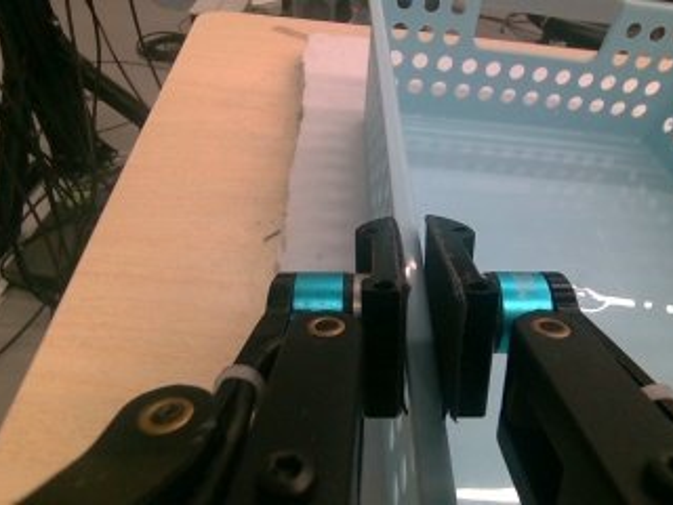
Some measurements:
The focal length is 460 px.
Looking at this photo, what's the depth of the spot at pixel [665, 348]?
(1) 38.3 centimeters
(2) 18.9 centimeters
2

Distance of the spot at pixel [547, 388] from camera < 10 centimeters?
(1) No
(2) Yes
2

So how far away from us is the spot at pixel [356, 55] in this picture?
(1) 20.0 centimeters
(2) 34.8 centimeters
2

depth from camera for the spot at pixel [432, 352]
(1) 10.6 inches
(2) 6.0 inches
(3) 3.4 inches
3

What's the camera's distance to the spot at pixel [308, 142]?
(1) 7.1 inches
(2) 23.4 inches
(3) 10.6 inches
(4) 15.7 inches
3

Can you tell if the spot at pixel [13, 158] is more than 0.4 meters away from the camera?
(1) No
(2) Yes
2

